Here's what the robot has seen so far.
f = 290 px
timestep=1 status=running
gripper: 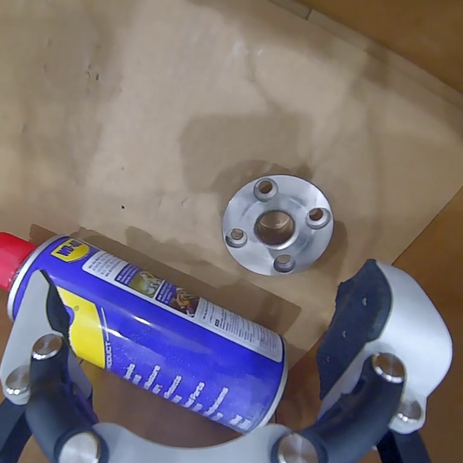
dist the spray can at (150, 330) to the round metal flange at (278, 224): 8.8 centimeters.
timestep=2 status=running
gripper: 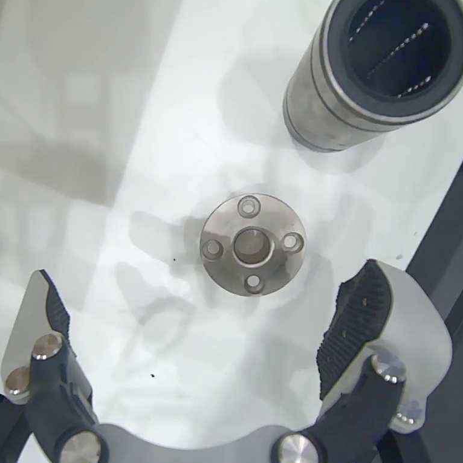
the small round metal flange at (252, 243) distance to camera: 15.6 centimeters.
